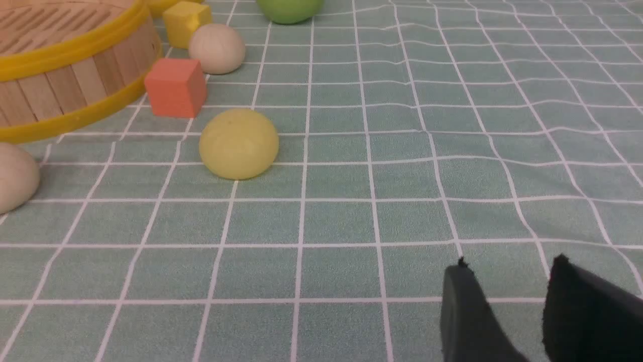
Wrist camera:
Q: Along the viewing direction, how far away is the yellow bun at (238, 143) in centimeters? Number only.
A: 30.3
Q: Is the spot at (298, 299) further away from the camera than the spot at (170, 173)? Reply YES or NO.
A: NO
Q: the depth at the spot at (132, 265) in centimeters? Number only.
A: 26.8
Q: Seen from the camera, which is farther off, the spot at (84, 330) or the spot at (594, 126)?
A: spot at (594, 126)
Q: Tell me the distance from the camera to the spot at (230, 168). Answer in centimeters. Number only.
A: 30.9
Q: Where along the depth axis is the spot at (56, 238), counting from the camera in centimeters? Number only.
A: 28.5
